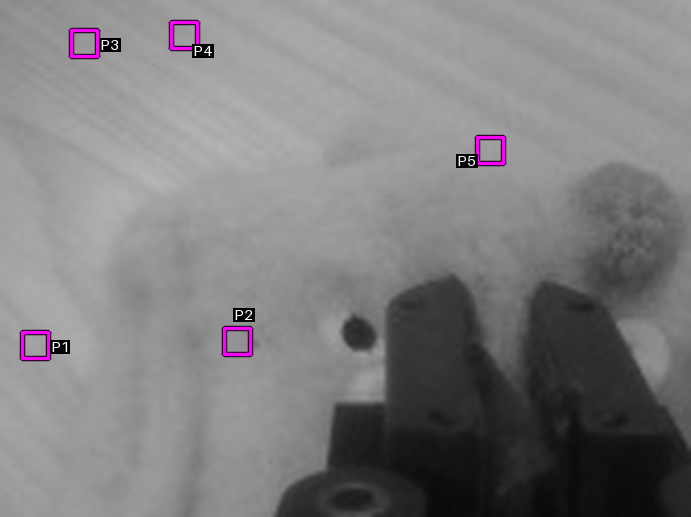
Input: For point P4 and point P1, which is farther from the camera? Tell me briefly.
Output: Point P4 is further away.
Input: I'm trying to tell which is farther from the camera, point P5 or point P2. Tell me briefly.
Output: I think point P5.
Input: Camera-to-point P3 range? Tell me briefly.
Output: That's 183 mm.
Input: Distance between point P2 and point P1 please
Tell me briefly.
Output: Just about 50 mm.
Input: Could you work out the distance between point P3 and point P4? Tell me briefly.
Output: About 20 mm.
